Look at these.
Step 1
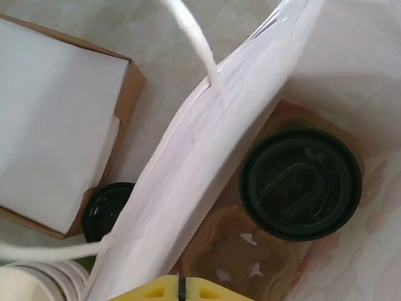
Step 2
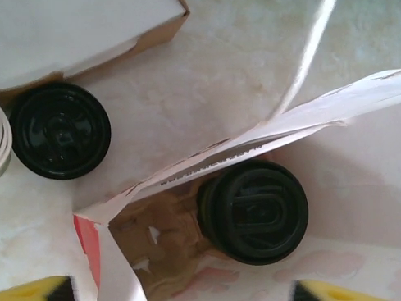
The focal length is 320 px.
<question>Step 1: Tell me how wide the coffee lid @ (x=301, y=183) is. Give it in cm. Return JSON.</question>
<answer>{"estimate_cm": 8.6}</answer>
